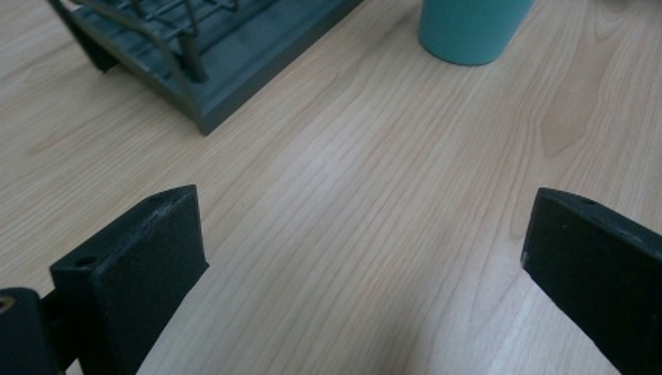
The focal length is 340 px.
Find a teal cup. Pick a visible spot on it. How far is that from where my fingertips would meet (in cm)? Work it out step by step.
Where the fingertips would meet: pixel (360, 210), depth ≈ 11.4 cm
Teal cup: pixel (472, 27), depth ≈ 19.7 cm
Forward = object depth - fingertip depth = 19.7 - 11.4 = 8.3 cm
Right of the fingertips ≈ 7.3 cm
Down from the fingertips ≈ -10.1 cm
Total distance = √(forward² + right² + down²) = √(8.3² + 7.3² + (-10.1)²) = 15.0 cm
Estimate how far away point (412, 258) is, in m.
0.150
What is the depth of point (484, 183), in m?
0.171
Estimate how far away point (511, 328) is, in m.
0.134
